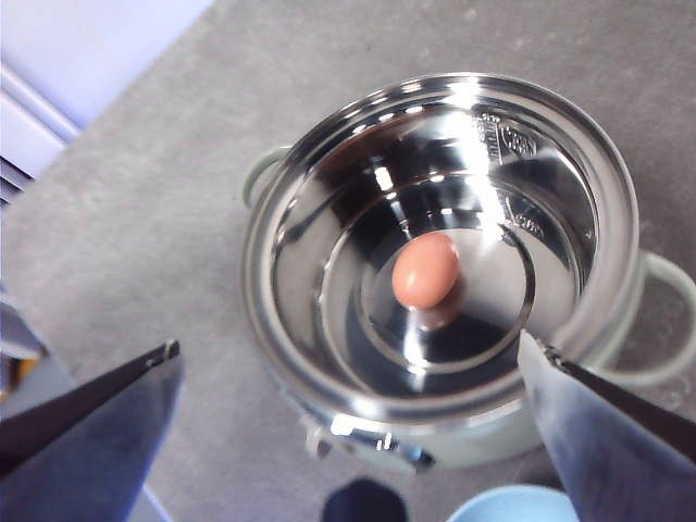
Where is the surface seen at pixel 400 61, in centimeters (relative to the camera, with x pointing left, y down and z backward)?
(-5.1, -23.0, -57.1)

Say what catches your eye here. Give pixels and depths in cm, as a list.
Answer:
- brown egg (425, 272): 33.0 cm

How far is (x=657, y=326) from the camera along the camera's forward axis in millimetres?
352

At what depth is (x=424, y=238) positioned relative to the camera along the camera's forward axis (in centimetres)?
34.1

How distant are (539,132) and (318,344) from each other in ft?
0.668

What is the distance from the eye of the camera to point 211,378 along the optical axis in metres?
0.451

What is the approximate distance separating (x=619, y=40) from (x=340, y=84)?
294mm

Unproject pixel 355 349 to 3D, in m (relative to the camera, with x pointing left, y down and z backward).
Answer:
(0.001, 0.069, -0.373)

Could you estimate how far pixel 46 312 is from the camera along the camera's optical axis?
1.845 feet

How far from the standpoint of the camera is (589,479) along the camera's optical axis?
66mm

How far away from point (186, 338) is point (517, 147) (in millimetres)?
349

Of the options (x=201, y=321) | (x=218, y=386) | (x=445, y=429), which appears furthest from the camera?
(x=201, y=321)

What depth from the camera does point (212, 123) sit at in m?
0.627

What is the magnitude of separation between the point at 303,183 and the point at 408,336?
0.462ft

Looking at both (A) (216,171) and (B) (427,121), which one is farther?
(A) (216,171)

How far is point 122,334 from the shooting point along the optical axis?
1.676ft

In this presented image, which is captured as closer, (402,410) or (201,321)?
(402,410)

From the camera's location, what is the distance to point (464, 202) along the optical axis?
392mm
